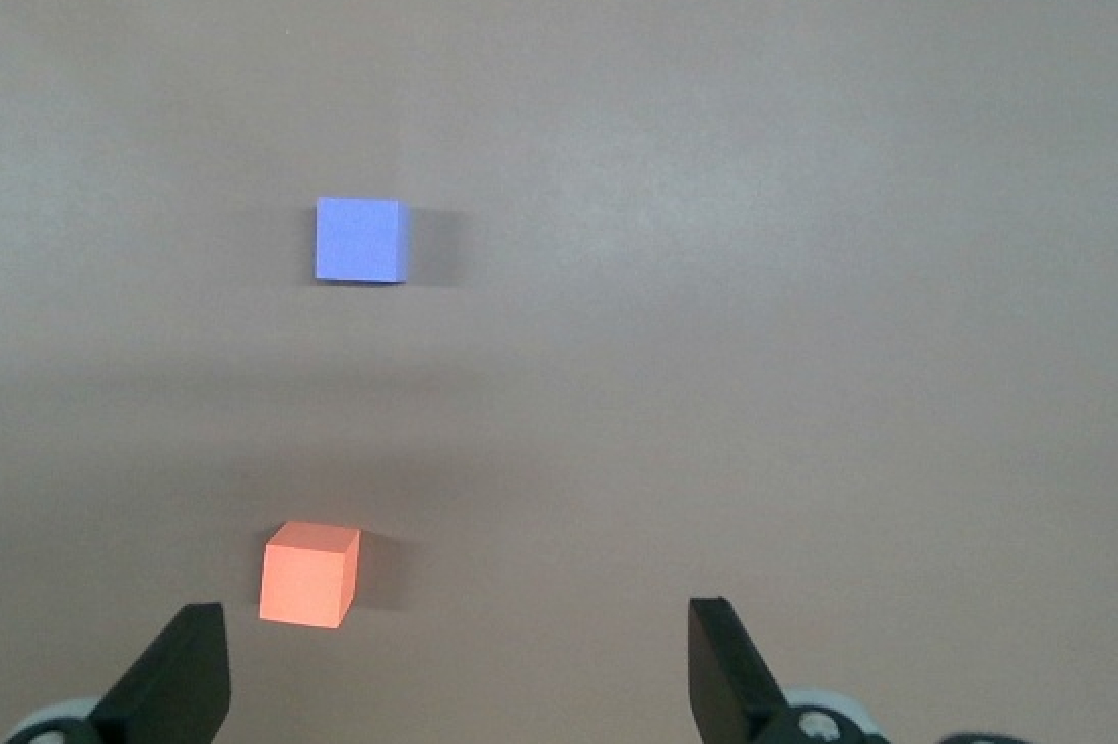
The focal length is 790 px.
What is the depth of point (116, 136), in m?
0.63
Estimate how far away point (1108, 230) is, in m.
0.62
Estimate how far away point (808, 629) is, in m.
0.65
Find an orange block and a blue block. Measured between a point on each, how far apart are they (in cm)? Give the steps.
Orange block: at (309, 564), depth ≈ 59.2 cm
Blue block: at (364, 234), depth ≈ 57.1 cm
Difference in the image plane ≈ 25.1 cm
Depth difference = 59.2 − 57.1 = 2.1 cm
Distance = √(difference in the image plane² + depth difference²) = √(25.1² + 2.1²) = 25.2 cm
